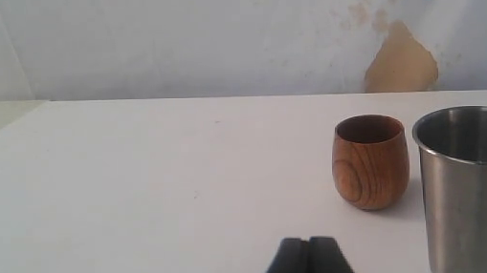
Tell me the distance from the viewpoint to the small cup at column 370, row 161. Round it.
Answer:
It's 42 centimetres away.
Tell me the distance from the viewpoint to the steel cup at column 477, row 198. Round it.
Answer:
It's 30 centimetres away.
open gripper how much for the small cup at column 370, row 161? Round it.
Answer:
It measures about 7 centimetres.
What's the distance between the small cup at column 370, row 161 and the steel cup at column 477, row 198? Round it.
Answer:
Just about 13 centimetres.
